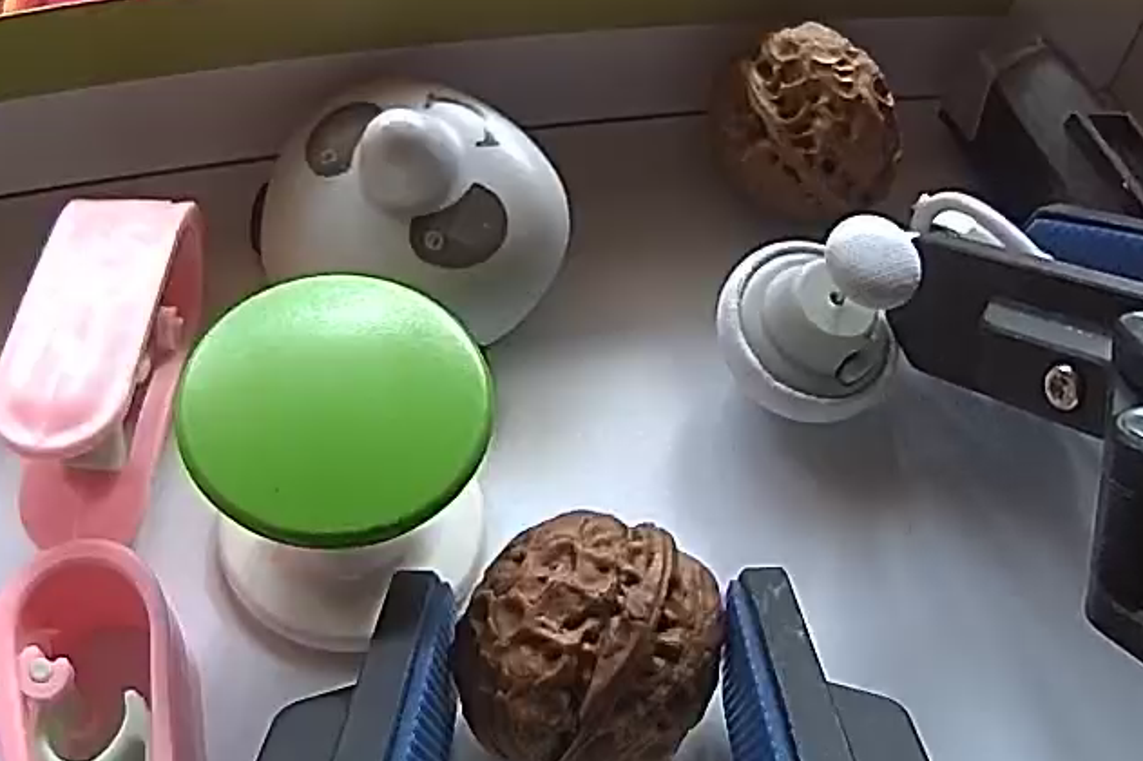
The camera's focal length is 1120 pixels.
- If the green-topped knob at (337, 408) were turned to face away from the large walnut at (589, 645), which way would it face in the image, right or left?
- left
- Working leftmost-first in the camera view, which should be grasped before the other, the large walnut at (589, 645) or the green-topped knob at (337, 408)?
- the green-topped knob
